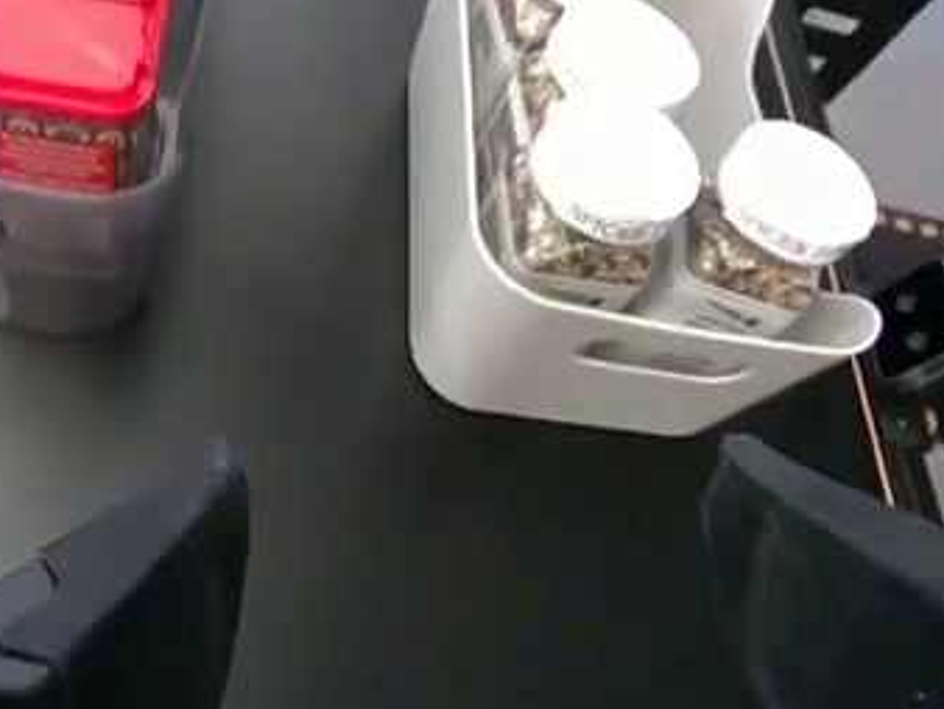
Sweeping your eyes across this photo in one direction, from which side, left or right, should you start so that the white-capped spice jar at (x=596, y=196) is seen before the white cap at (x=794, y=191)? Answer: Left.
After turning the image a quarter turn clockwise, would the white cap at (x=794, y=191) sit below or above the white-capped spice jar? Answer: Below.
